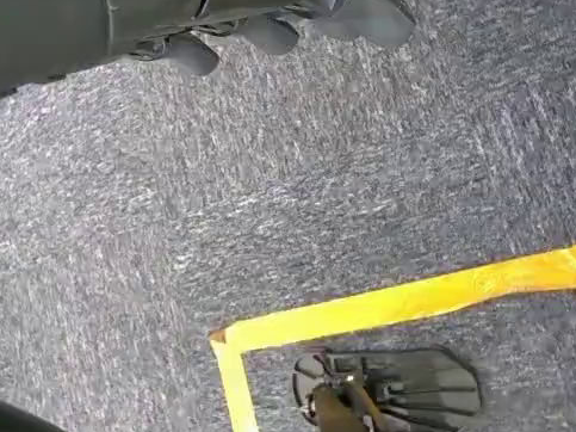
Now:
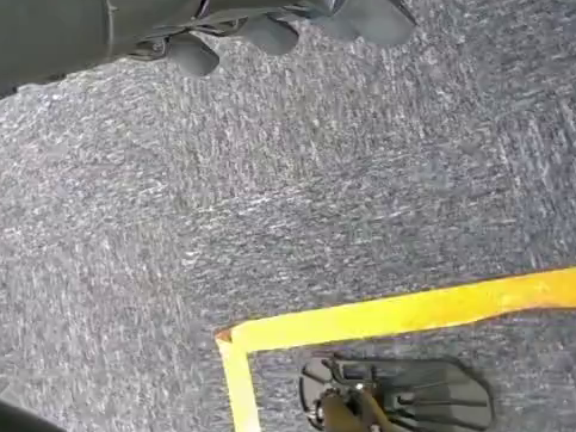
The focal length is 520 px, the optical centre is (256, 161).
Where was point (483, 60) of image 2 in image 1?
[455, 54]
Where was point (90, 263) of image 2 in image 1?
[84, 272]
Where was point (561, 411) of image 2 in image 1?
[546, 392]
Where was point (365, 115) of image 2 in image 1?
[345, 113]
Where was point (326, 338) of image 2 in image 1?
[317, 333]
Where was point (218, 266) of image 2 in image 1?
[210, 269]
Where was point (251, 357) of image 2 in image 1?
[245, 357]
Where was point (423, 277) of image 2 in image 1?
[408, 268]
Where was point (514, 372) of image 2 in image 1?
[499, 357]
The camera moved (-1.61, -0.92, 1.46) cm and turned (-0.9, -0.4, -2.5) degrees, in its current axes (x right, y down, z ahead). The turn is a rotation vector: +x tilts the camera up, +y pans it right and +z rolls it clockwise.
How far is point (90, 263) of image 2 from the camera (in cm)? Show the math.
Same point in image 1: (84, 272)
Lens distortion: small
With the camera's turn undone = (84, 272) rotated by (0.9, 0.4, 2.5) degrees = (84, 256)
Parallax in y = 256 - 263 = -7 px, too small to triangulate
Depth ~ 95.7 cm
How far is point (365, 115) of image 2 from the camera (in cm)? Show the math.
Same point in image 1: (345, 113)
Lens distortion: small
With the camera's turn undone = (345, 113) rotated by (0.9, 0.4, 2.5) degrees = (351, 109)
Parallax in x = 351 - 365 = -14 px
Pixels from centre = 351 - 256 = 95 px
Depth = (focal length * move right - pixels from centre * move ahead) / parallax = (520 * (-1.61) - 95 * 1.46) / (-14) = (-837.2 - 138.7) / (-14) = -975.9 / (-14) = 69.7 cm
